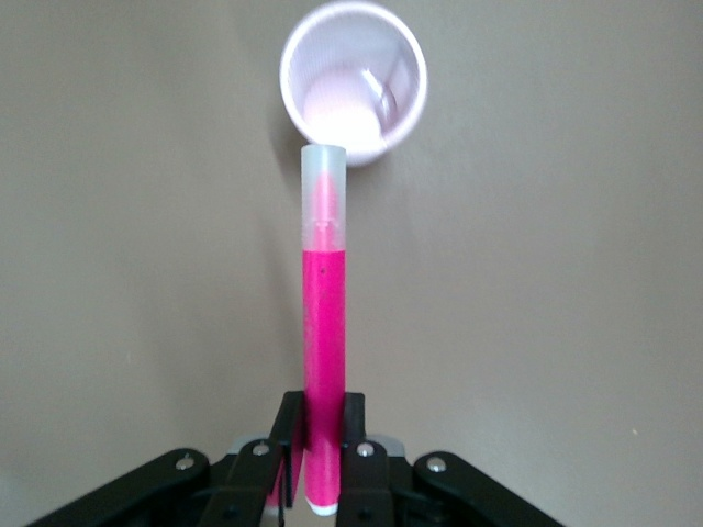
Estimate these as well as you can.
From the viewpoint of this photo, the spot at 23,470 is 0.378 m away.
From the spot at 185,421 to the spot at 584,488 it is 0.383 m.
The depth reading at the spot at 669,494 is 0.411 m.
